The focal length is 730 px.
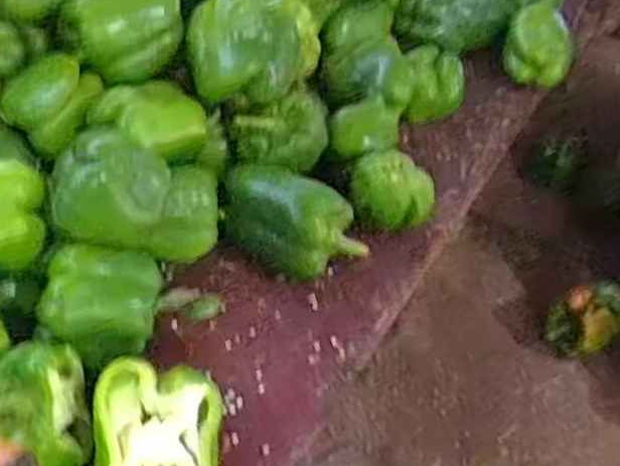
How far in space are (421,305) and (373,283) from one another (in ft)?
1.21

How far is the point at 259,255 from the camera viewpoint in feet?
2.22

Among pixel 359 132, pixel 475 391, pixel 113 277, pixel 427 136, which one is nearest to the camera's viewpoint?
pixel 113 277

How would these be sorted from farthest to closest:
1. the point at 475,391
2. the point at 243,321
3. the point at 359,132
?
1. the point at 475,391
2. the point at 359,132
3. the point at 243,321

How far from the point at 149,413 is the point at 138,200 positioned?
158 mm

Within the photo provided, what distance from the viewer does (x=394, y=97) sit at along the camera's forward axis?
0.83 m

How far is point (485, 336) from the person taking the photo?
100.7 cm

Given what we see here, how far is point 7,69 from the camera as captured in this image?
64.0 cm

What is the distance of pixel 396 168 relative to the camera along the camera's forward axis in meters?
0.74

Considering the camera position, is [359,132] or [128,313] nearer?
[128,313]

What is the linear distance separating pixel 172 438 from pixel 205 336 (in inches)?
5.33

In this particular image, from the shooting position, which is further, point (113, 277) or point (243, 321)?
point (243, 321)

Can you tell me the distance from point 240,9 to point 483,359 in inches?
23.02

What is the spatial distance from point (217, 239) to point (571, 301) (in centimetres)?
58.2

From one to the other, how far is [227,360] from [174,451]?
12.0 centimetres

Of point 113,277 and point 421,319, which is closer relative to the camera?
point 113,277

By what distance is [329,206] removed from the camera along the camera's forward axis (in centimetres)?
65.1

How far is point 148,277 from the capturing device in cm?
57.3

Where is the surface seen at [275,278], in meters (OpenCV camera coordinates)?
(-0.032, 0.042, 0.674)

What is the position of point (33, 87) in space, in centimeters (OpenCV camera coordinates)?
(-24.0, -12.7, 64.0)

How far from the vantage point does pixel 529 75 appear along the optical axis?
99.2cm

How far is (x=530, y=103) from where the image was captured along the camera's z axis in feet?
3.22

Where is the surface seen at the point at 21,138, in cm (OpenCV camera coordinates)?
(-25.3, -8.3, 64.7)
